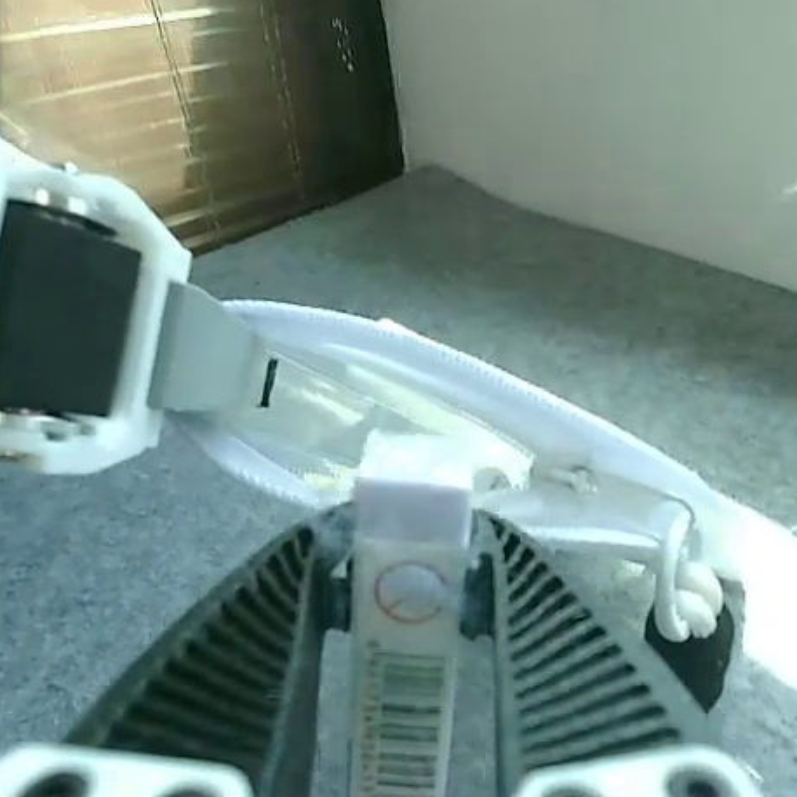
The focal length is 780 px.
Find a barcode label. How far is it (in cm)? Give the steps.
Location: (408, 724)
Edge pixels: (363, 721), (445, 727)
Apparent span = √((445 - 363)² + (727 - 721)²) = 82 px
True span ≈ 1.3 cm
Depth = focal length · true span / apparent span = 780 · 1.3 / 82 = 12.4 cm
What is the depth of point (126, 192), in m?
0.136
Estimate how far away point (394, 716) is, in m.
0.123
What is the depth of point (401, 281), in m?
0.571
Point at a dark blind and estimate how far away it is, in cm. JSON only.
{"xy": [169, 84], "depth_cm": 63.4}
